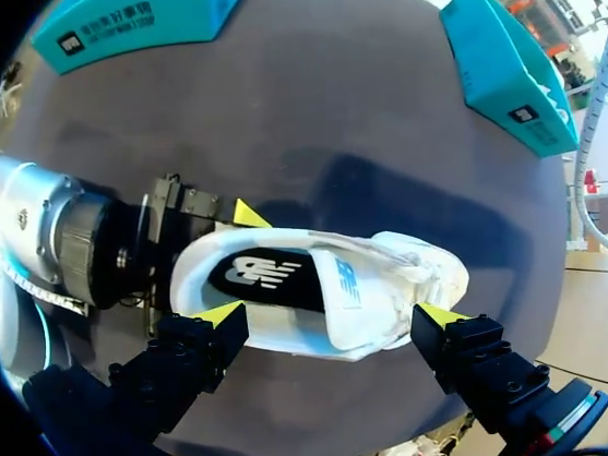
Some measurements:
between point (394, 307) and point (265, 127) which is further from camera -> Point (265, 127)
Determine whether point (382, 210) or point (283, 254) is closer to the camera. -> Point (283, 254)
What is the distance between the camera and point (451, 288)? -> 187 mm
From where this photo was taken, how far away is point (320, 325)? -> 181 mm
depth of point (357, 407) -> 244 mm
